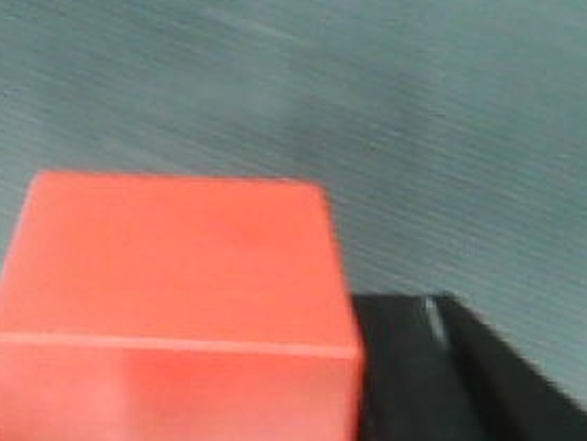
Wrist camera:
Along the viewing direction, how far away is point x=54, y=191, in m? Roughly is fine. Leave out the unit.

0.12

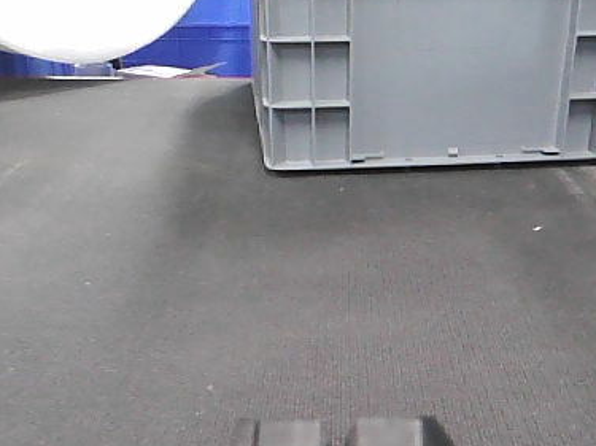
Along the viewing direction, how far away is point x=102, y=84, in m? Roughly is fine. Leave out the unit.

1.29

